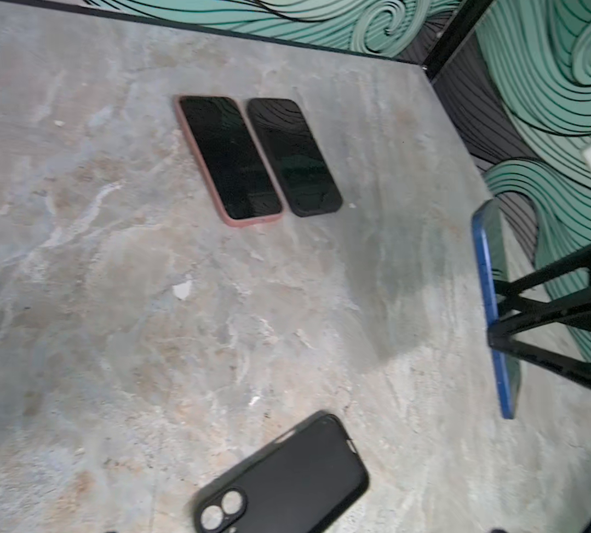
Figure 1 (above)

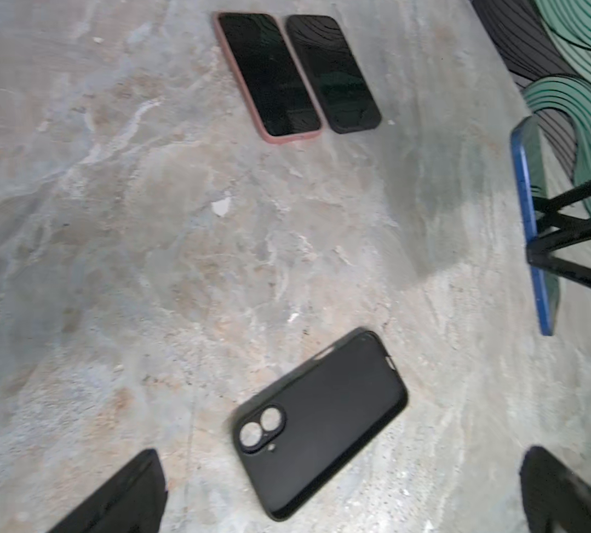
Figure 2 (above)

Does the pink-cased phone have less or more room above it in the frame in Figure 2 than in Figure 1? less
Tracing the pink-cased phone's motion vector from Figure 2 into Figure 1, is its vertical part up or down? down
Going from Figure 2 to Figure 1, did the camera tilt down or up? up
